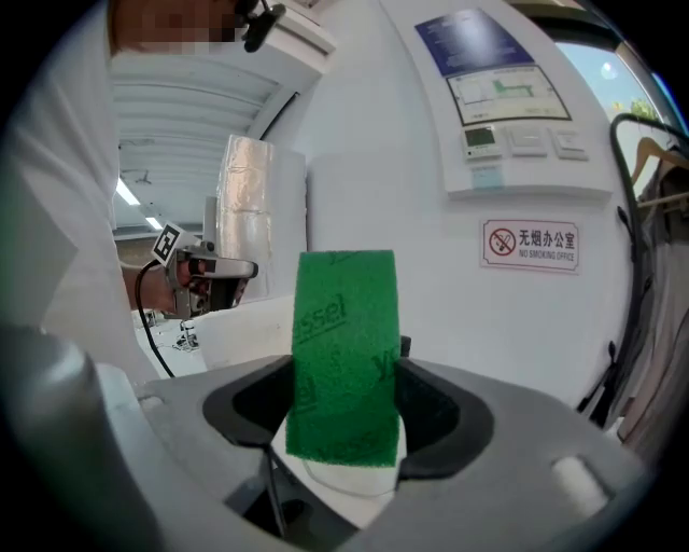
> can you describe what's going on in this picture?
a gripper is holding up a green scrub pad in front of a white wall with a no smoking sign and an information board. a person in white stands on the left with another gripper device in hand, and clothes hang on a rack on the right.
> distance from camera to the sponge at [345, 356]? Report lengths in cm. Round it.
Somewhere near 9 centimeters.
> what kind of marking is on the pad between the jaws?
it has dark printed lettering repeated across it, with part of a word reading something like "essel".
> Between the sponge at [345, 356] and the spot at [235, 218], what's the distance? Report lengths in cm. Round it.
Close to 64 centimeters.
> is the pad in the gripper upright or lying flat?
upright
